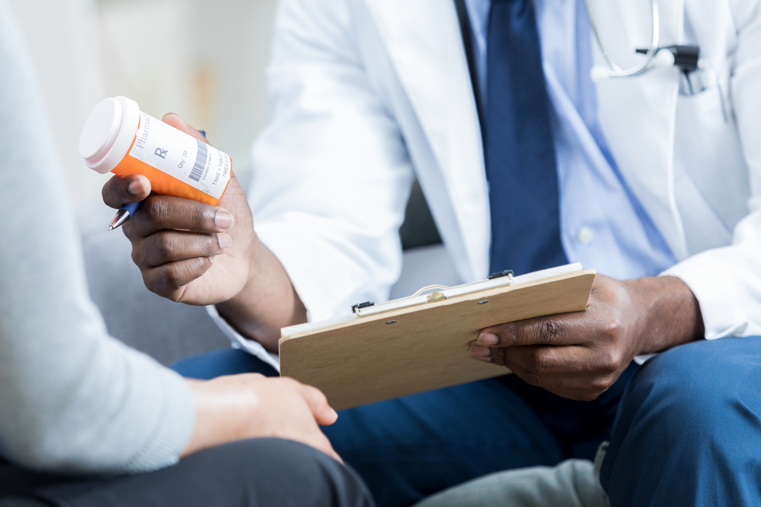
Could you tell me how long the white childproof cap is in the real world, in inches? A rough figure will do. 2
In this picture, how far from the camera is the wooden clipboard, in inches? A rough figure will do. 19
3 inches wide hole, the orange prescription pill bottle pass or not yes
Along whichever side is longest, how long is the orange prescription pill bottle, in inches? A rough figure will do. 4
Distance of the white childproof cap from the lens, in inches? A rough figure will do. 17
